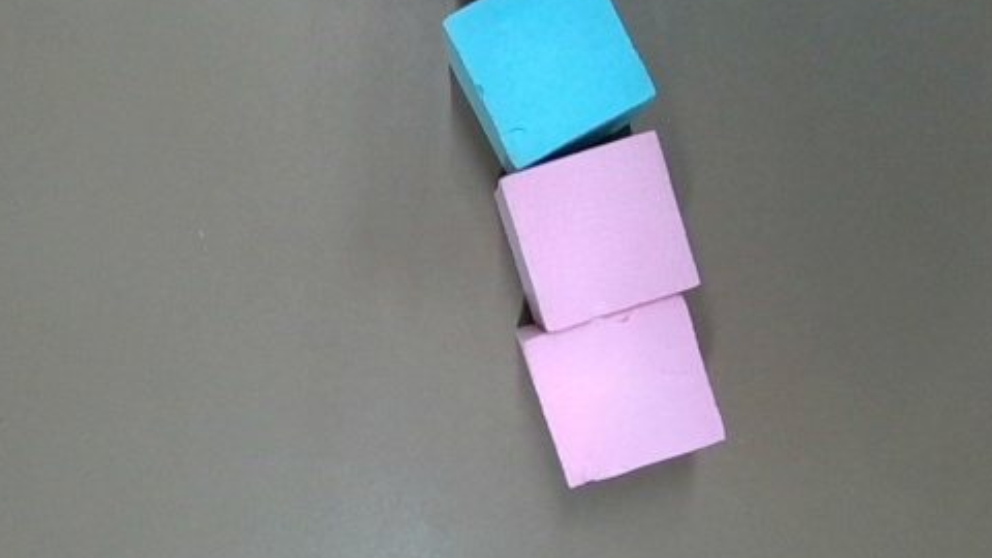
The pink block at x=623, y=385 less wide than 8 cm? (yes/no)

Yes.

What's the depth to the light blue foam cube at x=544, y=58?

29.3 cm.

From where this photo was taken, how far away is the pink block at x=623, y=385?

30.3 cm.

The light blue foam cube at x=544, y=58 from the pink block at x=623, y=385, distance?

12.4 cm.

